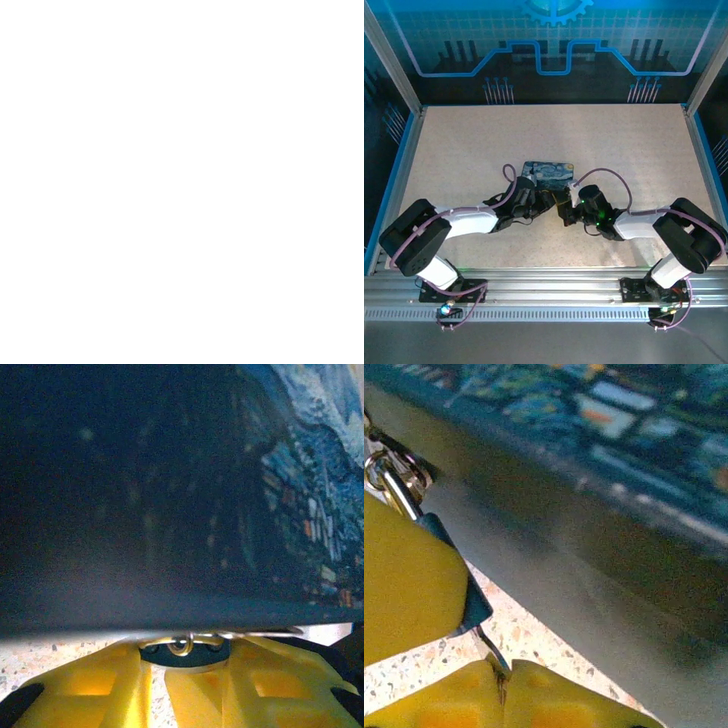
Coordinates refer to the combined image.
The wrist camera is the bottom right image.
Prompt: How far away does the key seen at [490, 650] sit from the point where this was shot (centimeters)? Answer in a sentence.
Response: The key seen at [490, 650] appears at a camera distance of 8.9 cm.

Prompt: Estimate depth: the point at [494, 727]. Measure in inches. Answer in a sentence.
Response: Relative to the camera, the point at [494, 727] sits at a depth of 2.5 in.

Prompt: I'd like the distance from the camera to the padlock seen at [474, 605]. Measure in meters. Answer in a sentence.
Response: In this image, the depth of the padlock seen at [474, 605] is roughly 0.081 m.

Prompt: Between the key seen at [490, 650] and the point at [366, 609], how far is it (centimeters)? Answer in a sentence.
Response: The direct distance between the point at [366, 609] and the key seen at [490, 650] works out to 3.9 cm.

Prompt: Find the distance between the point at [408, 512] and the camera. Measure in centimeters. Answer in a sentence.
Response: The camera sees the point at [408, 512] at a depth of 8.4 cm.

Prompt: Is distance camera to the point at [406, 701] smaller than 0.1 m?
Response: Yes.

